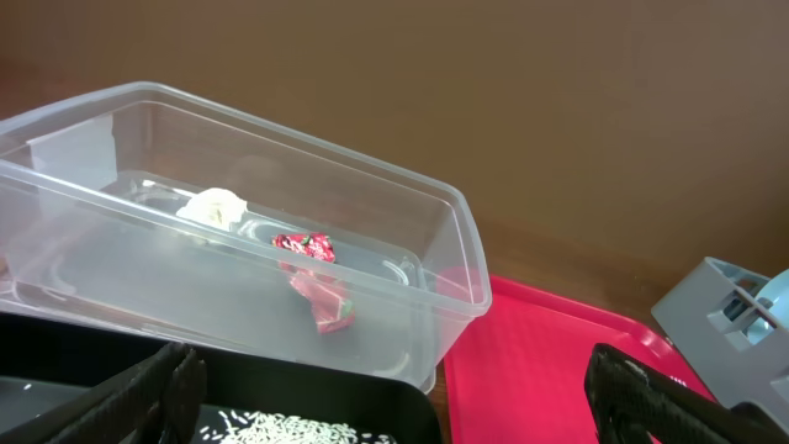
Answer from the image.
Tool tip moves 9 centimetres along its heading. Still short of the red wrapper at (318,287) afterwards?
yes

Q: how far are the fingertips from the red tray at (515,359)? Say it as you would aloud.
thirty-one centimetres

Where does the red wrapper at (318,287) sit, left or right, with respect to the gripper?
left

